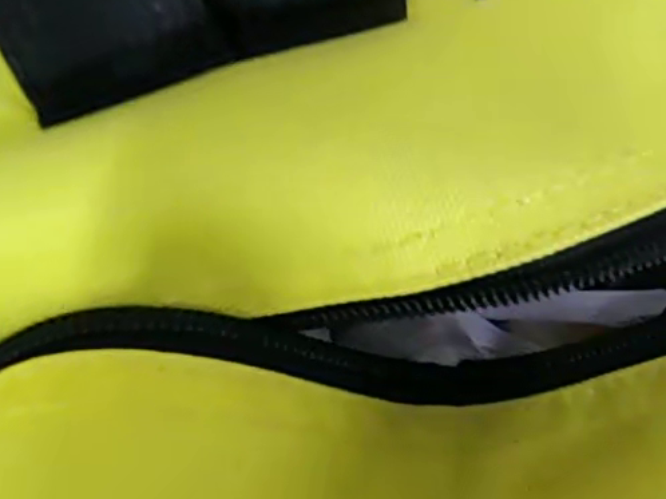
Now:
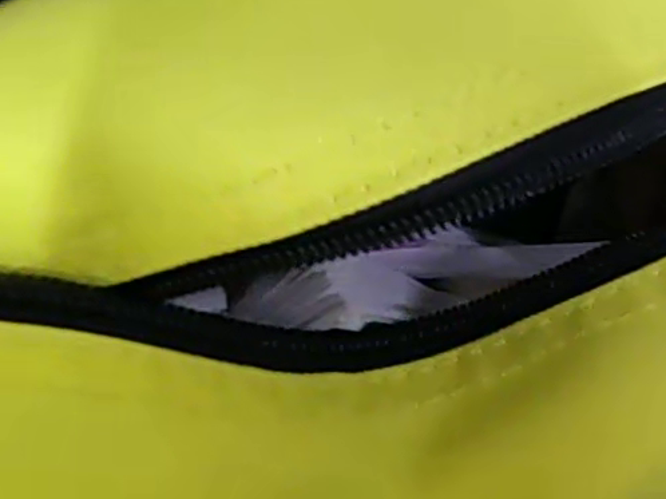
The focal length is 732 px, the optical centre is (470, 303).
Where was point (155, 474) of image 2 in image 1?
out of view
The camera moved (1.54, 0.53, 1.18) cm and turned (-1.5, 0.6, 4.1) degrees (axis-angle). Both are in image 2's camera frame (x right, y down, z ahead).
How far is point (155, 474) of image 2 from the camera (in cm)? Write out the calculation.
Same point in image 1: out of view, so can't triangulate
Depth ≈ 7.2 cm
